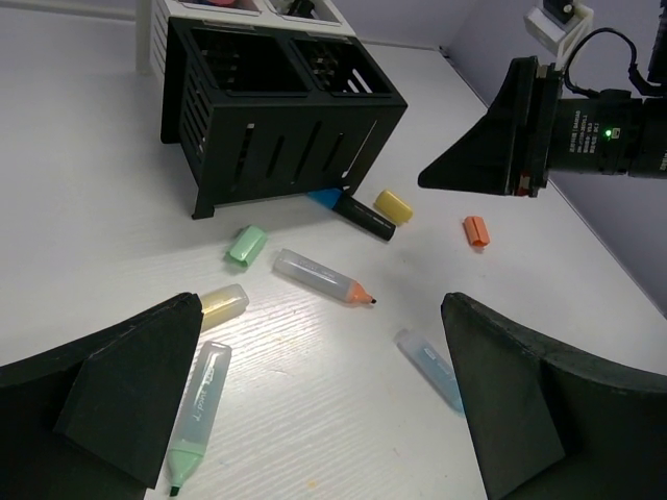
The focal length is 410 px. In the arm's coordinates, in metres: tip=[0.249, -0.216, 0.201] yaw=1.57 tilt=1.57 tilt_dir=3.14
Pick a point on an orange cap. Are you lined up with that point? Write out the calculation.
Orange cap: at (475, 228)
Spot straight below the gripper: (229, 434)
Error right in the image: about 0.259 m
Error up in the image: about 0.262 m
Image right, in the arm's axes = (cos(yaw), sin(yaw)) = (cos(1.57), sin(1.57)) = (0.001, 1.000)
Image up, in the arm's axes = (-sin(yaw), cos(yaw)) = (-1.000, 0.001)
Move = error right * image right + error up * image up = 0.259 * (0.001, 1.000) + 0.262 * (-1.000, 0.001) = (-0.262, 0.259) m
New position = tip + move = (0.249, -0.216) + (-0.262, 0.259) = (-0.013, 0.043) m
Length of the move = sqrt((-0.262)^2 + 0.259^2) = 0.368 m
Lined up (within 0.02 m)? 0.368 >= 0.02, so no
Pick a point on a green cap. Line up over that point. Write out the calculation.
Green cap: at (251, 240)
Spot straight below the gripper: (229, 434)
Error right in the image: about -0.009 m, after correcting for the viewing angle (in raw pixels, the point is right of the landing spot)
Error up in the image: about 0.159 m
Image right, in the arm's axes = (cos(yaw), sin(yaw)) = (cos(1.57), sin(1.57)) = (0.001, 1.000)
Image up, in the arm's axes = (-sin(yaw), cos(yaw)) = (-1.000, 0.001)
Move = error right * image right + error up * image up = -0.009 * (0.001, 1.000) + 0.159 * (-1.000, 0.001) = (-0.159, -0.009) m
New position = tip + move = (0.249, -0.216) + (-0.159, -0.009) = (0.090, -0.225) m
Length of the move = sqrt((-0.159)^2 + (-0.009)^2) = 0.159 m
Lined up before the move (within 0.02 m)? 0.159 >= 0.02, so no
